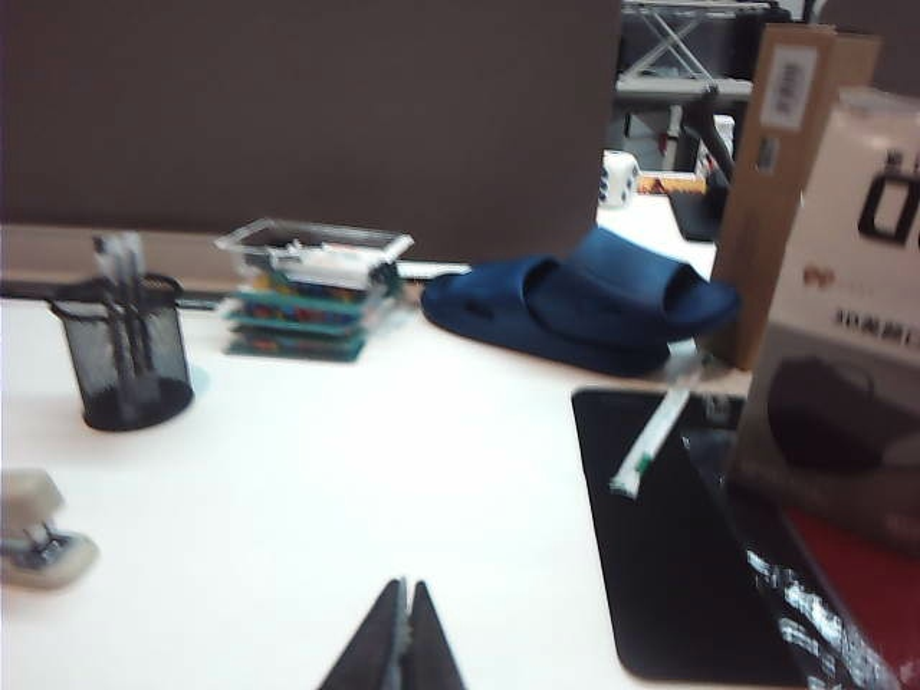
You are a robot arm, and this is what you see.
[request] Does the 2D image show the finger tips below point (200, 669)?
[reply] No.
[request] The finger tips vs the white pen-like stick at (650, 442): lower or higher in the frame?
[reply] Lower.
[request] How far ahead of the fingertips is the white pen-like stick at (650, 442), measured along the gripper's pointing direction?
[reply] ~32.9 centimetres.
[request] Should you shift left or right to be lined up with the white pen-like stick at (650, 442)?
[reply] Right.
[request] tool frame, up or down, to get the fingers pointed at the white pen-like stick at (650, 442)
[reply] Down.
